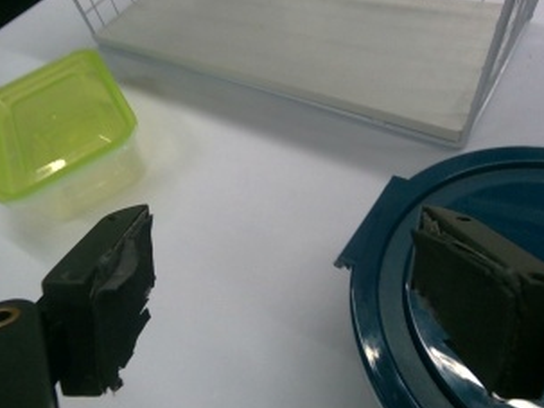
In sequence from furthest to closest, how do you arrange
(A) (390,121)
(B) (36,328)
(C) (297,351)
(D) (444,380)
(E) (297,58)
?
1. (E) (297,58)
2. (A) (390,121)
3. (C) (297,351)
4. (D) (444,380)
5. (B) (36,328)

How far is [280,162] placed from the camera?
0.950 feet

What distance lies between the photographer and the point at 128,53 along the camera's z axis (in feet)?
1.351

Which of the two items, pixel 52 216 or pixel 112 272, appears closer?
pixel 112 272

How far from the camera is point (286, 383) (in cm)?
20.1

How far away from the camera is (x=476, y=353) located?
0.257ft

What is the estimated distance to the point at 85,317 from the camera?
0.066m

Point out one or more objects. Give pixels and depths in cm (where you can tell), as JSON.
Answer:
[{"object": "white wire two-level rack", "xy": [300, 36]}, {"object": "yellow-green plastic container", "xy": [56, 119], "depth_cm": 29.9}]

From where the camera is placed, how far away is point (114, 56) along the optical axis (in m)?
0.413

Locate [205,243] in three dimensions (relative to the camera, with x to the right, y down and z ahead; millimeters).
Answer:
(-45, 27, 259)

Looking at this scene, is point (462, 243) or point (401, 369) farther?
point (401, 369)

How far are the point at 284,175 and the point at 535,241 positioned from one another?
0.153 meters

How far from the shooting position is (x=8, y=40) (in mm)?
484

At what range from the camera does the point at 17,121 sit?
0.305 meters

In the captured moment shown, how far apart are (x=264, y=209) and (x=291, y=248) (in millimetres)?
37

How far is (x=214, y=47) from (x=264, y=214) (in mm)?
192

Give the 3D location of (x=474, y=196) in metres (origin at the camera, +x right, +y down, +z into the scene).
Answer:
(0.089, -0.003, 0.177)

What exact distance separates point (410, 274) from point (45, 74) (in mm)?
335
